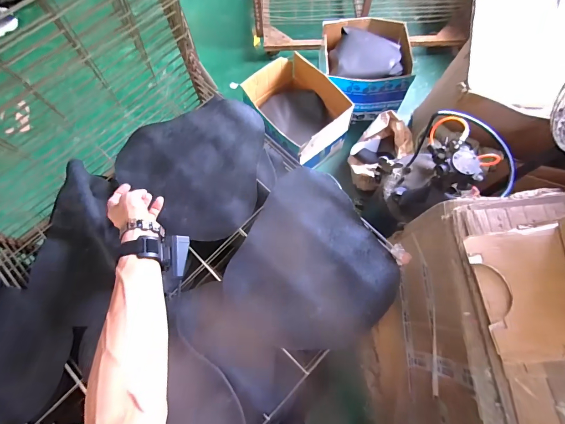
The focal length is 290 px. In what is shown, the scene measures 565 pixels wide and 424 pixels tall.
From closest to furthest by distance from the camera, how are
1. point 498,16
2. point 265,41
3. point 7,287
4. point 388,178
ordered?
point 7,287
point 388,178
point 498,16
point 265,41

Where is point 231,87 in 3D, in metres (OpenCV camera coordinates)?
(-0.325, -0.795, 1.877)

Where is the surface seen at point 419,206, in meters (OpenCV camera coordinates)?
(0.461, -0.019, 0.987)

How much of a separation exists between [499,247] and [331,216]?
377 millimetres

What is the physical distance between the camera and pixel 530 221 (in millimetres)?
686

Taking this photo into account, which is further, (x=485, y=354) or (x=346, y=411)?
(x=346, y=411)

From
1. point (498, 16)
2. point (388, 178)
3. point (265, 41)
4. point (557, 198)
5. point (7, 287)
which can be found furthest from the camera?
point (265, 41)

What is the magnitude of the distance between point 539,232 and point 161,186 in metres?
0.834

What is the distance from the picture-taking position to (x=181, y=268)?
46.9cm

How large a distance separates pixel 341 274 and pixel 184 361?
330 millimetres

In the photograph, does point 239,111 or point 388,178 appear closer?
point 239,111

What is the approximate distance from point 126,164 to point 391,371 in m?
1.236

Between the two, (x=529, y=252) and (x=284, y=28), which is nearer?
(x=529, y=252)

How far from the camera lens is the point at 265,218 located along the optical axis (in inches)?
23.93

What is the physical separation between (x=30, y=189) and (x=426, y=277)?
1.008 metres

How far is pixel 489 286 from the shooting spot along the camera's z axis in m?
0.633

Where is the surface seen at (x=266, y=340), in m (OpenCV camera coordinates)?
(-0.030, 0.248, 0.565)

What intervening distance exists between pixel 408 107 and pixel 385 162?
1.001 m

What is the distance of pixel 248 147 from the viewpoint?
0.666 metres

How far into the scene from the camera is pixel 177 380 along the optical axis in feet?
1.692

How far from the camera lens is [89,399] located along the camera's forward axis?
11.91 inches

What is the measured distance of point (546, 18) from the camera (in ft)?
4.217

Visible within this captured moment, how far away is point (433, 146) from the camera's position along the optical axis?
1.081 m
